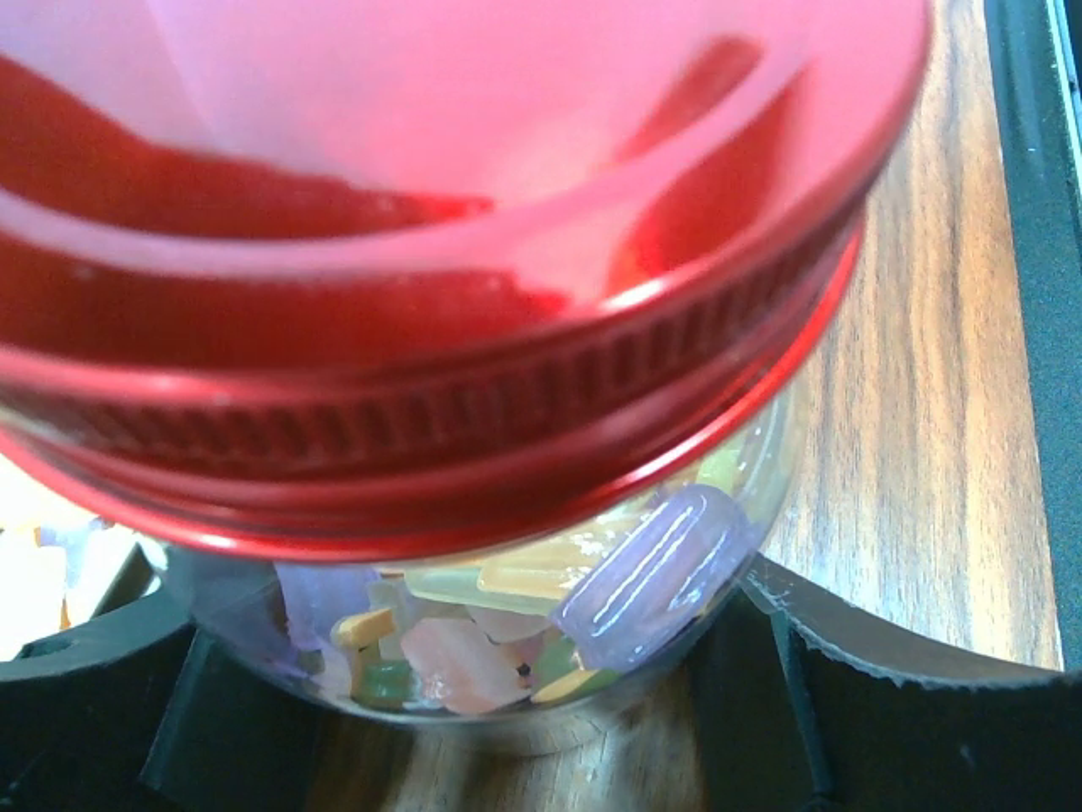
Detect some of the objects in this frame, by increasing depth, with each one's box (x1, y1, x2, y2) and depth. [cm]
1. green plastic piece: [404, 567, 558, 616], 6.9 cm
2. purple plastic piece: [551, 484, 762, 672], 7.3 cm
3. pink plastic piece: [467, 606, 551, 643], 7.3 cm
4. pink plastic piece: [502, 634, 544, 668], 7.5 cm
5. green plastic piece: [531, 636, 620, 699], 7.6 cm
6. pink plastic piece: [401, 617, 529, 714], 7.6 cm
7. green plastic piece: [357, 661, 418, 707], 7.8 cm

